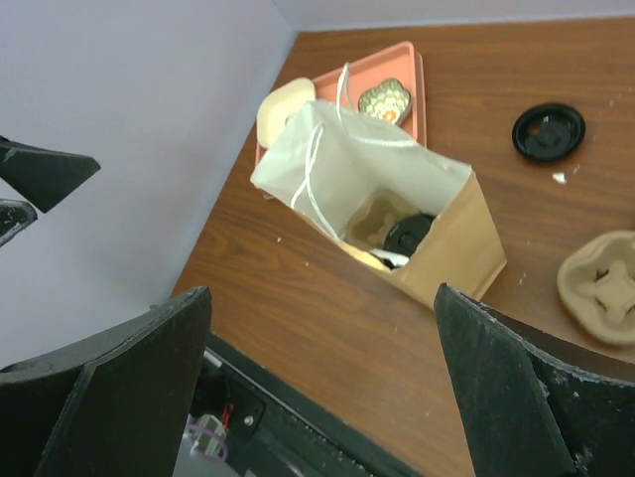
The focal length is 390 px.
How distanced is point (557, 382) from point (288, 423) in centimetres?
61.3

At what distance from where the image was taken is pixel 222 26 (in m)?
0.816

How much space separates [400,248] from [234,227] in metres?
0.450

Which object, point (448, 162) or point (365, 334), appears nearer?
point (448, 162)

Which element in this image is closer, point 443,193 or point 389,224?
point 443,193

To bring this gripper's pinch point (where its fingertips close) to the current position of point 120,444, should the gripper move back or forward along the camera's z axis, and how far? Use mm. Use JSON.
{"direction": "back", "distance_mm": 65}

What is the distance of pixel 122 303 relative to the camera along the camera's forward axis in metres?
0.825

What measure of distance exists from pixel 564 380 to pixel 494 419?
1.33 inches

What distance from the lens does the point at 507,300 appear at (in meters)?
0.518

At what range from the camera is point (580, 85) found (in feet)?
1.829

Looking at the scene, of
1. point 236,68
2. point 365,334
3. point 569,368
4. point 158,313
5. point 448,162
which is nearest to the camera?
point 569,368

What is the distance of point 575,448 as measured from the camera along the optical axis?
0.066 meters

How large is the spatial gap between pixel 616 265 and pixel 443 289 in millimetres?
414

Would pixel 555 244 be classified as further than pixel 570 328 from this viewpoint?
Yes

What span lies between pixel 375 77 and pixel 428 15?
0.484ft

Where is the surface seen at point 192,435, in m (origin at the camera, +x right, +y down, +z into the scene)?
(-0.238, 0.343, 0.696)

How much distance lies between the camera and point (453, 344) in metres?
0.128

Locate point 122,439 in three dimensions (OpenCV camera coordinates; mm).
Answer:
(-45, 43, 85)

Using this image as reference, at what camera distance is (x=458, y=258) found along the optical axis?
40.0 cm

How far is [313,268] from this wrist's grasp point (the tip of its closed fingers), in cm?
54.4

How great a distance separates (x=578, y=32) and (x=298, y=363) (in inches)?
26.60

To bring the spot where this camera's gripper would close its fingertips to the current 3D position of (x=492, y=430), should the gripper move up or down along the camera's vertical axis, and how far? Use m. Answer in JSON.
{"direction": "down", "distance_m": 0.029}

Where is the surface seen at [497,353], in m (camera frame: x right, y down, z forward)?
(0.043, 0.027, 0.096)

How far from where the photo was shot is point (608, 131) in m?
0.520

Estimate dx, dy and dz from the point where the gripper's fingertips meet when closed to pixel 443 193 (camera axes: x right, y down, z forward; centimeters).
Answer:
(13.7, -7.7, 29.9)

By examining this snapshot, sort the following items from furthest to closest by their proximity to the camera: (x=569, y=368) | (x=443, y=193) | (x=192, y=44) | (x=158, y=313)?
(x=192, y=44) > (x=443, y=193) > (x=158, y=313) > (x=569, y=368)

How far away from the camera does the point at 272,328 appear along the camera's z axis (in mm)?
696
